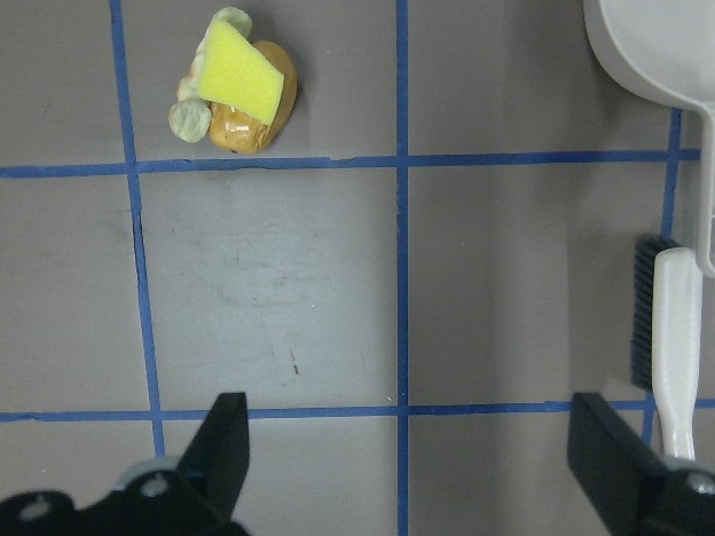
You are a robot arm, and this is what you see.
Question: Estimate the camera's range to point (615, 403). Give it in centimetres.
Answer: roughly 49 cm

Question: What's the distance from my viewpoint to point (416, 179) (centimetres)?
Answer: roughly 47 cm

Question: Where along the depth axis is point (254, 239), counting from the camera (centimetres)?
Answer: roughly 48 cm

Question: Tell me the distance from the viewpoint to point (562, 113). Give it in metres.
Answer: roughly 0.46 m

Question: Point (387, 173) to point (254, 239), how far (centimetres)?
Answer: roughly 13 cm

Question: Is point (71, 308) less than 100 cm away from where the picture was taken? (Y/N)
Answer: Y

